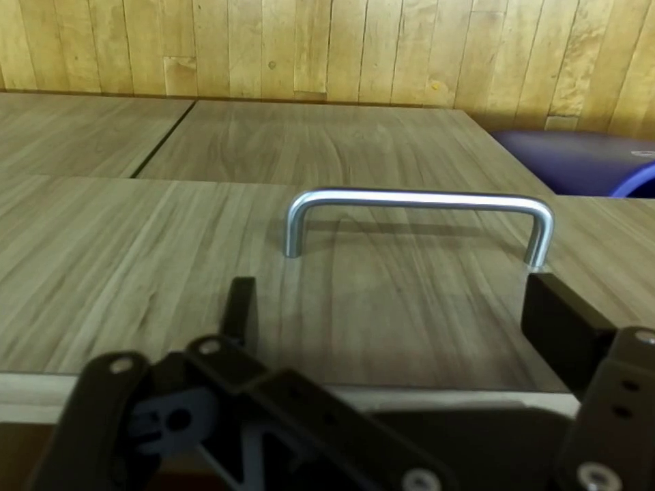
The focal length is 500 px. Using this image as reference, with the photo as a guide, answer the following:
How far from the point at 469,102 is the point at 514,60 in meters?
0.098

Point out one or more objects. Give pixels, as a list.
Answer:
- metal handle (417,198)

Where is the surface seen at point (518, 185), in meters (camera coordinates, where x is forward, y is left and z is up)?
(0.552, -0.204, 0.064)

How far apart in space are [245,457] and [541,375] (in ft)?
0.348

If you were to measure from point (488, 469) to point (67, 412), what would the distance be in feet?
0.251

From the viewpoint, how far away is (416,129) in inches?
28.13

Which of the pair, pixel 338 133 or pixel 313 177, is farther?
pixel 338 133

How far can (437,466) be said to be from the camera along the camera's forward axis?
0.075 metres

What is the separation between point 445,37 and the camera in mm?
866

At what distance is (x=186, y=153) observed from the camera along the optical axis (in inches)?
22.55

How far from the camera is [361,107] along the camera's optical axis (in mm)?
823

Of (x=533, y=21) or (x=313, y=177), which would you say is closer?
(x=313, y=177)

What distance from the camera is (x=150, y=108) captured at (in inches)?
28.92

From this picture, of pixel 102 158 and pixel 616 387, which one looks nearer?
pixel 616 387

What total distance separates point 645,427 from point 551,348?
0.206 feet

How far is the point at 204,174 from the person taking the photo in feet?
1.714

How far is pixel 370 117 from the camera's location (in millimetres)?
762

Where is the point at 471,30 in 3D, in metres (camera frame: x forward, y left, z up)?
(0.863, -0.242, 0.364)
